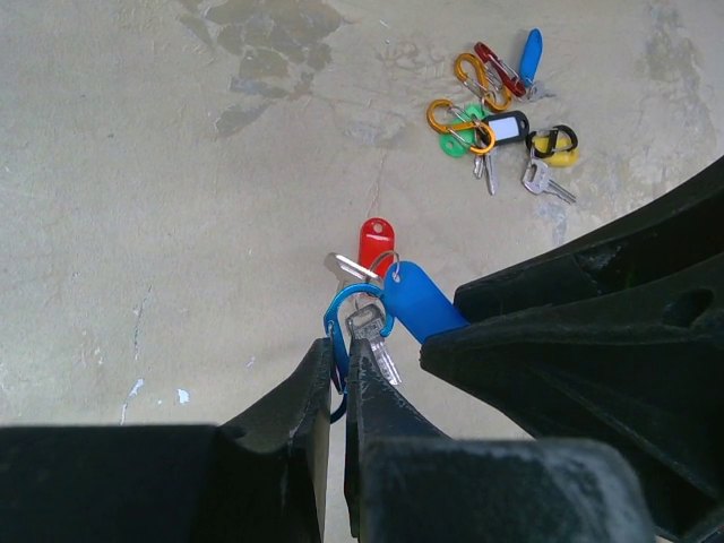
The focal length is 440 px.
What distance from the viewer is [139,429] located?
0.033m

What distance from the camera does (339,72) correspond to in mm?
276

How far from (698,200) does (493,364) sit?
0.062 meters

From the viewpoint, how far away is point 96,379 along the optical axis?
0.680 feet

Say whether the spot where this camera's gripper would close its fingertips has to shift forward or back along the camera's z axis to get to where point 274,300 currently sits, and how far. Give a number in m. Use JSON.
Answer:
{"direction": "forward", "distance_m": 0.096}

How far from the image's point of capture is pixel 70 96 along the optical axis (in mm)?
216

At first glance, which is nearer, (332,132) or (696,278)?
(696,278)

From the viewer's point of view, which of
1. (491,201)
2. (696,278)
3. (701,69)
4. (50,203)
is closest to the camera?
(696,278)

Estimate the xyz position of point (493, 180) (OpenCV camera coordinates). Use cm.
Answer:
(8.9, -6.7, 31.1)

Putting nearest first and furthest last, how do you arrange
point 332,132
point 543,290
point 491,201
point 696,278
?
1. point 696,278
2. point 543,290
3. point 332,132
4. point 491,201

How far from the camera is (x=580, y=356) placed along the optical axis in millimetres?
101

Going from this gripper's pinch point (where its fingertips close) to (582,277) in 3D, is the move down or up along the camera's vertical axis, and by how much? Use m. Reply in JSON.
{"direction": "up", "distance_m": 0.024}

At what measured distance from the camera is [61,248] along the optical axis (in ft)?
0.681

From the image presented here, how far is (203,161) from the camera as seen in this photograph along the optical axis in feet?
0.780

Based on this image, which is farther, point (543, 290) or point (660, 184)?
point (660, 184)

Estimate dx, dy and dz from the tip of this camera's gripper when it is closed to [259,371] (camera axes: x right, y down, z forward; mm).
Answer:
(-50, 27, 89)

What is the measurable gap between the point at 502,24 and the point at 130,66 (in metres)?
0.265

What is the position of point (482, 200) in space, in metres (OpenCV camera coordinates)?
(0.080, -0.052, 0.309)

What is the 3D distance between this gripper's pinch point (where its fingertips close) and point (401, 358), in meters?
0.129

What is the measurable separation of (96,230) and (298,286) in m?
0.104

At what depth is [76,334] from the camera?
0.206m

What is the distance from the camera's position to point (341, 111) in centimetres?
27.3

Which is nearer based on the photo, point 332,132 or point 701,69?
point 332,132

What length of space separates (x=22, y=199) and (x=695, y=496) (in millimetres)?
271

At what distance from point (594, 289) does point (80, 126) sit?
240 millimetres

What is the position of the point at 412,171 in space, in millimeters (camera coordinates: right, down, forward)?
(29, -68, 289)

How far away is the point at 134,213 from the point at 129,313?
0.051 metres
